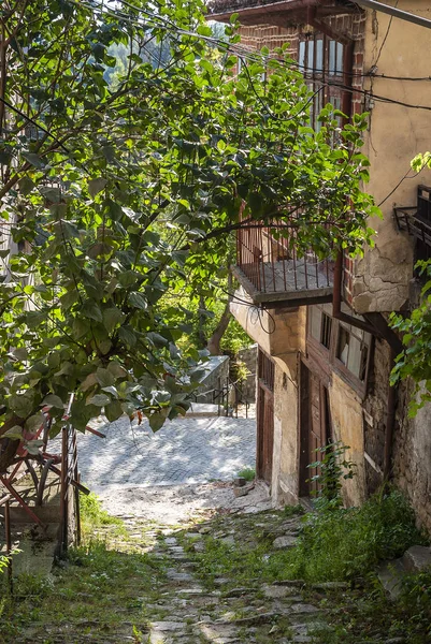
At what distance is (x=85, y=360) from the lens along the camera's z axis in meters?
4.44

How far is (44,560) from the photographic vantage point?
896cm

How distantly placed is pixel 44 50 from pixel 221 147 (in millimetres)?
1533

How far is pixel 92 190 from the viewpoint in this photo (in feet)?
14.0

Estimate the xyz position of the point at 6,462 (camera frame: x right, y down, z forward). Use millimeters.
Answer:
(-1195, 804, 5008)

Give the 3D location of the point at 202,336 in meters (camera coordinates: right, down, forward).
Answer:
(-0.08, 0.09, 5.66)

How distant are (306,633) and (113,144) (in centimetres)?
402

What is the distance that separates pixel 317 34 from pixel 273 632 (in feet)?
22.3

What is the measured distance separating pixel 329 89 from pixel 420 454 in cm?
418

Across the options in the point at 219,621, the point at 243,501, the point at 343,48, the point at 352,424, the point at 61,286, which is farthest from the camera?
the point at 243,501

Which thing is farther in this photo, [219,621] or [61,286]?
[219,621]

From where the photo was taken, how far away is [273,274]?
9.58 m

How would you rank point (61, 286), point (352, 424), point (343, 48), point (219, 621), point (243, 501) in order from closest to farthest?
point (61, 286), point (219, 621), point (343, 48), point (352, 424), point (243, 501)

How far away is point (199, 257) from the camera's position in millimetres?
6598

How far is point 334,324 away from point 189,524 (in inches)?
183

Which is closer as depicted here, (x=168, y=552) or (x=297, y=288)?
(x=297, y=288)

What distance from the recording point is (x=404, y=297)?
8.88 metres

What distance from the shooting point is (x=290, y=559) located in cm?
963

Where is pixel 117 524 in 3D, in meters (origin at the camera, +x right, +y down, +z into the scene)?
(-1.48, 3.07, 13.25)

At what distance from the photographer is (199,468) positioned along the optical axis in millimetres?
19109

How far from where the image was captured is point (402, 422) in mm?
8969

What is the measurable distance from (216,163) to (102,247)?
1.55 metres

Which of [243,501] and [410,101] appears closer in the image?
[410,101]
